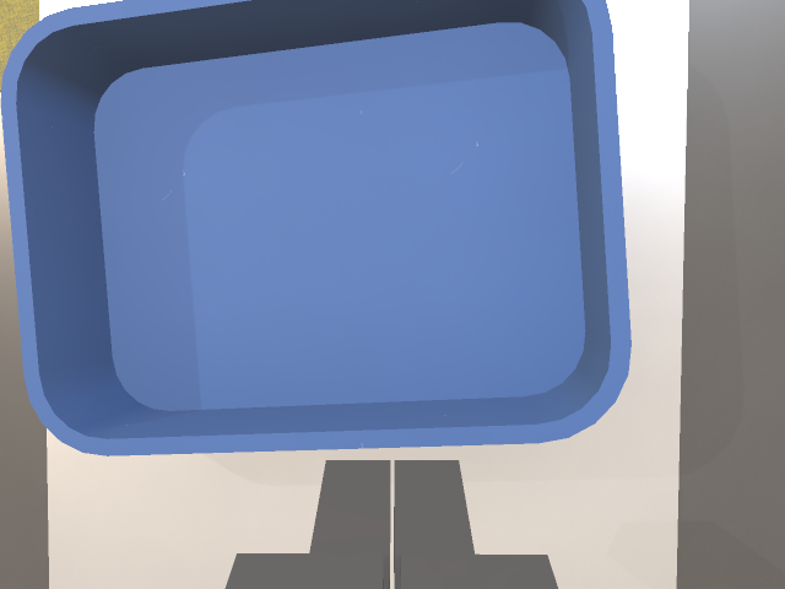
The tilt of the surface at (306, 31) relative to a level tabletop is 90 degrees.
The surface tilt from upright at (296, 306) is 90 degrees.
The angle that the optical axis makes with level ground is 82 degrees.
